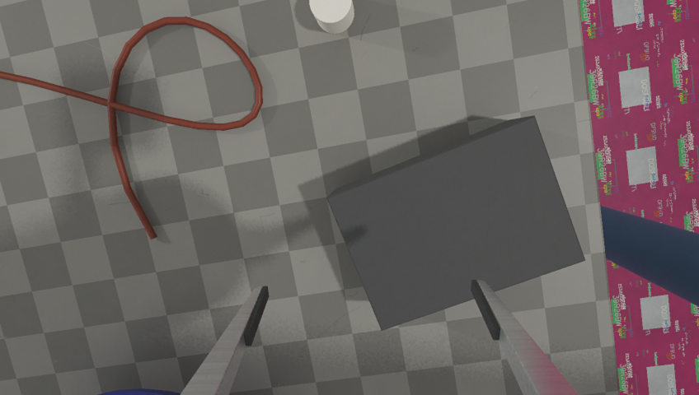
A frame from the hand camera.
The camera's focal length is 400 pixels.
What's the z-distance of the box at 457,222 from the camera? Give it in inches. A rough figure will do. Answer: 8 in
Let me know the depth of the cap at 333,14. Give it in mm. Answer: 215 mm
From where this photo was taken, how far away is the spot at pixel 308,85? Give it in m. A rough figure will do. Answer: 0.24 m
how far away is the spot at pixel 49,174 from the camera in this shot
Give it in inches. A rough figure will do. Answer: 10 in
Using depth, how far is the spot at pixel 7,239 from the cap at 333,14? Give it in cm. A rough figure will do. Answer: 26 cm
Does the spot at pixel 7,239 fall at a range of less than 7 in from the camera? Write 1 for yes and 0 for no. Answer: 0
